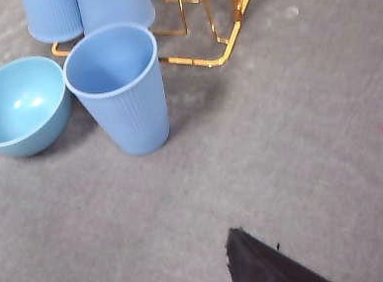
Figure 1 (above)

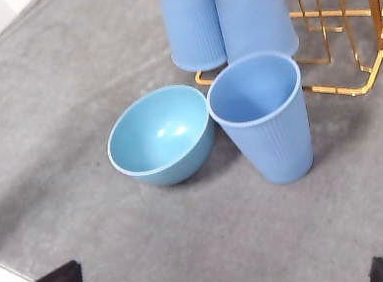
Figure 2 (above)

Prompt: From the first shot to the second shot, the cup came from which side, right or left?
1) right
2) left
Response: 2

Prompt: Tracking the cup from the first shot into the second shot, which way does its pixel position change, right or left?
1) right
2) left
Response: 1

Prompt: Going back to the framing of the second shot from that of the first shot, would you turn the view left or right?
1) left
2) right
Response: 1

